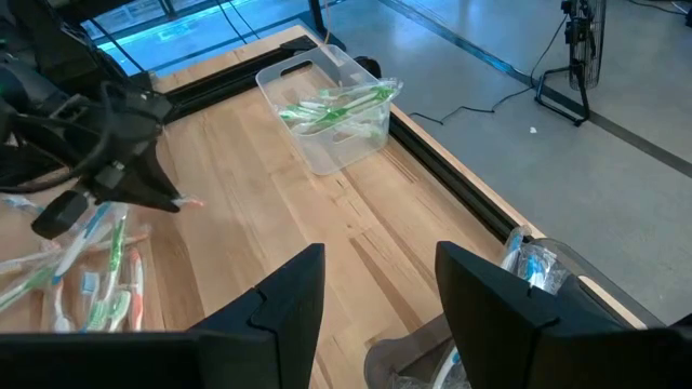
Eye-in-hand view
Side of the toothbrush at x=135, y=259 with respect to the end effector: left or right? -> left
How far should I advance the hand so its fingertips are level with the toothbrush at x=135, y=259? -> 11.0 inches
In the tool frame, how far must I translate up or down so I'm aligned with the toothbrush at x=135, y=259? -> down: 6.8 inches
